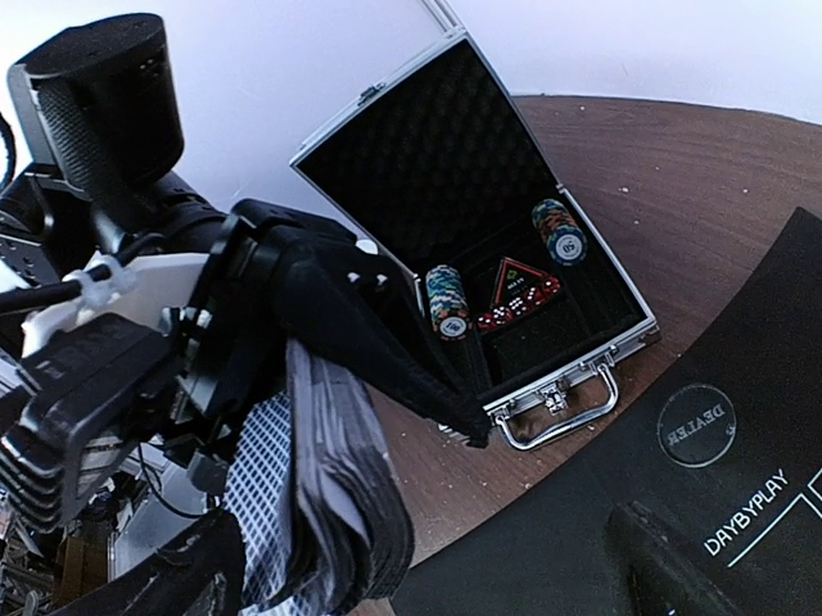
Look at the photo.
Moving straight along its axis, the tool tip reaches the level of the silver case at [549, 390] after 0.217 meters.
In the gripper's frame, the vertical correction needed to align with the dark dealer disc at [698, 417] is 0.093 meters down.
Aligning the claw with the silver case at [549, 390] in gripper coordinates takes 0.104 meters to the right and 0.108 meters down.
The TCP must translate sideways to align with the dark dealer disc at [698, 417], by 0.202 meters to the right.
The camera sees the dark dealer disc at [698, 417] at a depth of 0.264 meters.
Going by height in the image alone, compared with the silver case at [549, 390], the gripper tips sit lower.
